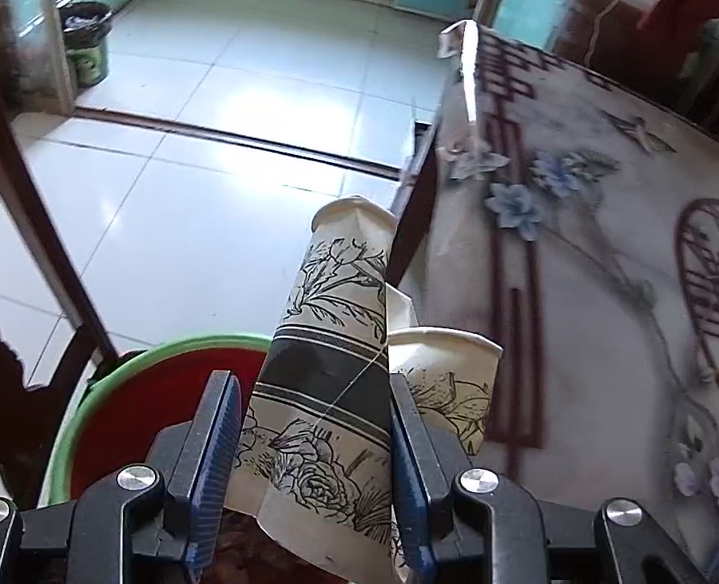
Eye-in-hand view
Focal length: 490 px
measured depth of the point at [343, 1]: 2.32 m
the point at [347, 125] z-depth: 1.66 m
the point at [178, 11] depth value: 1.97 m
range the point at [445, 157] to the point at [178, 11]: 2.13 m
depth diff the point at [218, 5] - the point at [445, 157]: 1.58 m
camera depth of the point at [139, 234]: 1.22 m
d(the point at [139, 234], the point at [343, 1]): 1.86 m
